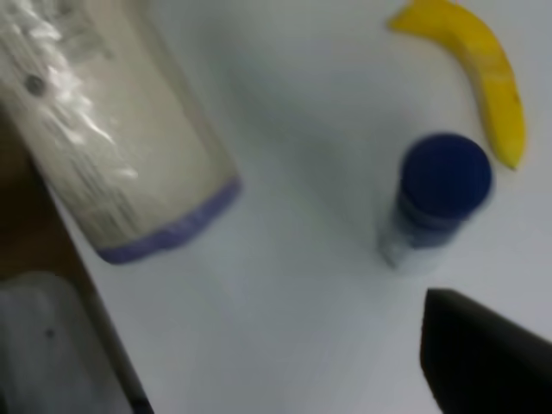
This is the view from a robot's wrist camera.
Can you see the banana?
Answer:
yes
